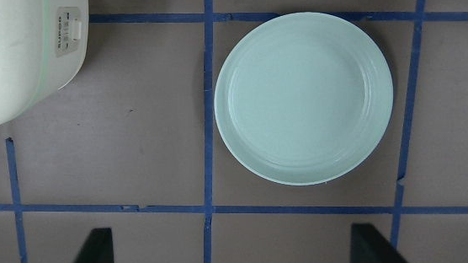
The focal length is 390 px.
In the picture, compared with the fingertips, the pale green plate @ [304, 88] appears higher.
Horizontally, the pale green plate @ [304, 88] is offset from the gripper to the right.
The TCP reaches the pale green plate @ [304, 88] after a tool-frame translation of 10.8 cm to the right, 3.5 cm up and 29.9 cm forward.
